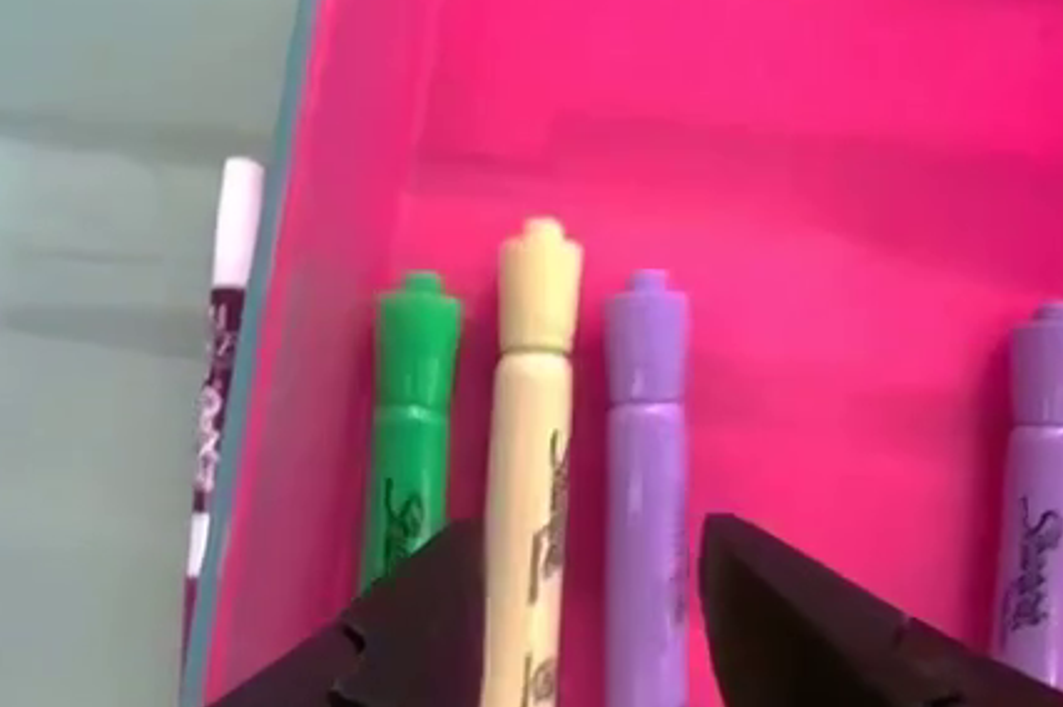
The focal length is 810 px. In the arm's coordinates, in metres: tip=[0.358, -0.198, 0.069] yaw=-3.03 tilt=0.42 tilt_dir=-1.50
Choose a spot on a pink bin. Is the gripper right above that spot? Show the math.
Pink bin: at (807, 163)
Where the gripper would land: (567, 519)
Offset right in the picture ≈ 0.058 m
Offset up in the picture ≈ 0.082 m
Picture right, in the arm's axes = (cos(yaw), sin(yaw)) = (cos(-3.03), sin(-3.03)) = (-0.994, -0.111)
Picture up, in the arm's axes = (-sin(yaw), cos(yaw)) = (0.111, -0.994)
Move = offset right × picture right + offset up × picture up = 0.058 × (-0.994, -0.111) + 0.082 × (0.111, -0.994) = (-0.049, -0.088) m
Target = tip + move = (0.358, -0.198) + (-0.049, -0.088) = (0.309, -0.286) m
Distance to move = √((-0.049)² + (-0.088)²) = 0.101 m
Lined up (within 0.02 m)? 0.101 ≥ 0.02, so no
